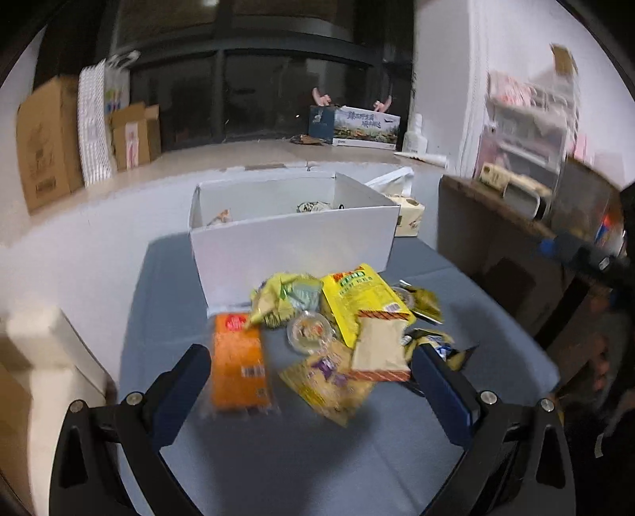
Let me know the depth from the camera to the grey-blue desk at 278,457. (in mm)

168 mm or so.

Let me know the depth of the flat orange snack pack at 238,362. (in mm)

233 mm or so.

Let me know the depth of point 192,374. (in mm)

85 mm or so.

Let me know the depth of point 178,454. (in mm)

152 mm or so.

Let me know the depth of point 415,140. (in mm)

763 mm or so.

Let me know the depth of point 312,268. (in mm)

333 mm or so.

